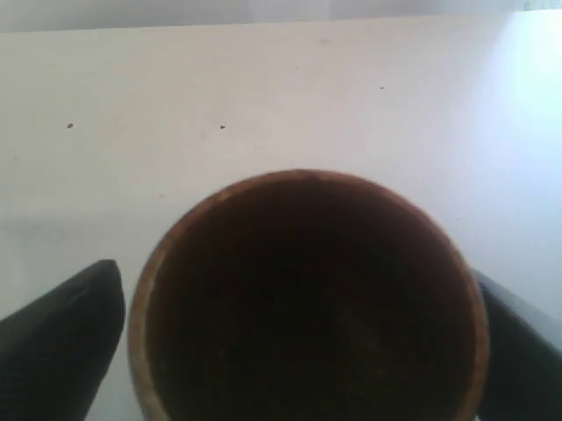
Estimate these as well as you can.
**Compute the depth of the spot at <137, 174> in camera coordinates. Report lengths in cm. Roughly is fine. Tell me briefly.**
The spot at <137, 174> lies at roughly 21 cm from the camera.

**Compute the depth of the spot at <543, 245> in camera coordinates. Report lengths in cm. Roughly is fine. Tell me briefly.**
The spot at <543, 245> lies at roughly 17 cm from the camera.

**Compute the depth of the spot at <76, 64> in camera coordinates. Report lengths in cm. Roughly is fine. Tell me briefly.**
The spot at <76, 64> lies at roughly 28 cm from the camera.

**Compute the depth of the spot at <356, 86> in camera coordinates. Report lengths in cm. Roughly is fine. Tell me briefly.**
The spot at <356, 86> lies at roughly 25 cm from the camera.

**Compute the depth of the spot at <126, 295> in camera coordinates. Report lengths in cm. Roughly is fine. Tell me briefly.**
The spot at <126, 295> lies at roughly 16 cm from the camera.

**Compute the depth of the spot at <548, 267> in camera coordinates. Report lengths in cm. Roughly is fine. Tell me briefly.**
The spot at <548, 267> lies at roughly 16 cm from the camera.

